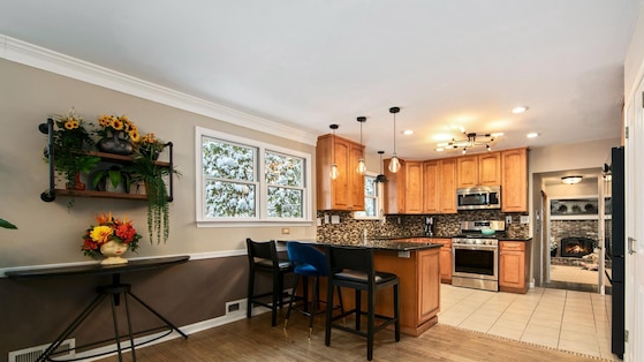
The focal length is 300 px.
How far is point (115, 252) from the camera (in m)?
2.488
